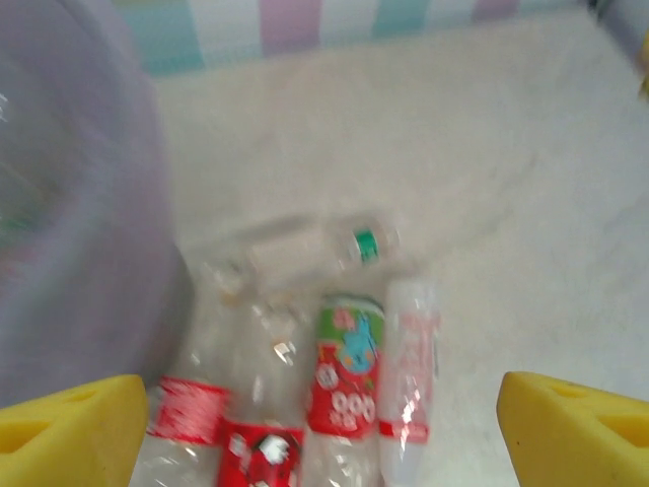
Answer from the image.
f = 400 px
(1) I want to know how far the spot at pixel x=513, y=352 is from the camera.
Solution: 16.6 inches
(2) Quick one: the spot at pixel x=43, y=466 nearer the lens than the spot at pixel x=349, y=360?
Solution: yes
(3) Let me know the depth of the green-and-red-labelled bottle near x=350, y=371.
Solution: 13.4 inches
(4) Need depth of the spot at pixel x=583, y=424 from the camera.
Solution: 2.6 inches
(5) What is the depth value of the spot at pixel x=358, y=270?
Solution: 17.5 inches
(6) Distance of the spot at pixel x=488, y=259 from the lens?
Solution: 18.2 inches
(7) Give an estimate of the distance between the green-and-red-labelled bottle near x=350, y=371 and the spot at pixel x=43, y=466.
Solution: 11.8 inches
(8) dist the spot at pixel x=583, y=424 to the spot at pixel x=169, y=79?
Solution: 22.7 inches
